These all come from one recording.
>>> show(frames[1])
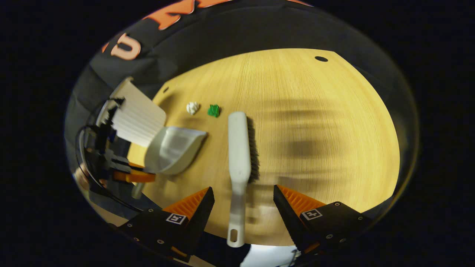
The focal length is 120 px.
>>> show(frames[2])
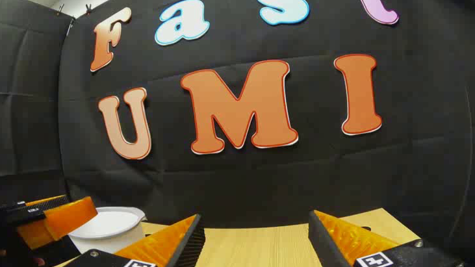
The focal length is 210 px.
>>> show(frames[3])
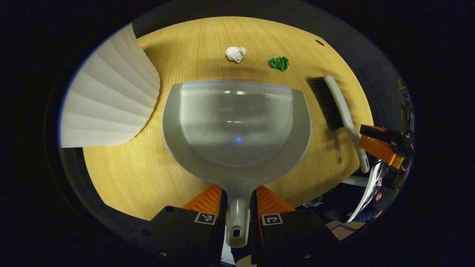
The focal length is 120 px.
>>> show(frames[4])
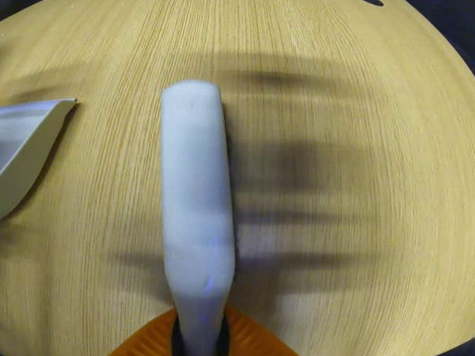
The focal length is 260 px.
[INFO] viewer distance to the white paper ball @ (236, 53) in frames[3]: 0.162 metres.
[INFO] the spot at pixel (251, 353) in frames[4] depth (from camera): 0.082 metres.
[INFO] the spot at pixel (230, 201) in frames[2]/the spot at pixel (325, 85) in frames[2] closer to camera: The spot at pixel (325, 85) in frames[2].
